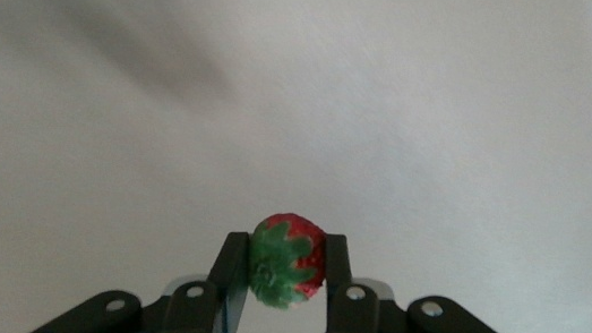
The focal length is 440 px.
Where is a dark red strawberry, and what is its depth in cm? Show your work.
Pixel: (300, 244)
Endpoints: (284, 308), (289, 215)
Apparent span = √((289 - 284)² + (308 - 215)²) = 93 px
Physical span ≈ 3.2 cm
Distance = focal length · physical span / apparent span = 440 · 3.2 / 93 = 15.1 cm
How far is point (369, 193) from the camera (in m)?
0.299
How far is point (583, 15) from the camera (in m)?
0.283
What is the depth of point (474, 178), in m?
0.314
